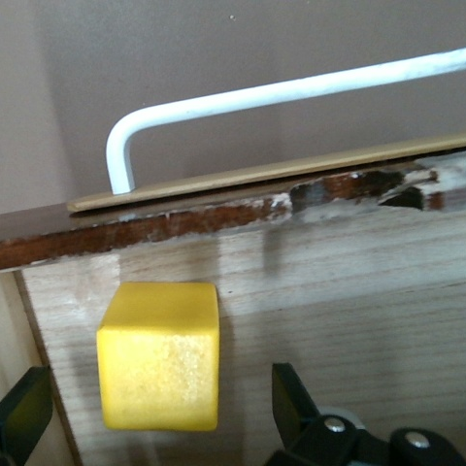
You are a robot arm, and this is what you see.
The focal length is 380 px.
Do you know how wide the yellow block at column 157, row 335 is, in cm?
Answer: 4.7
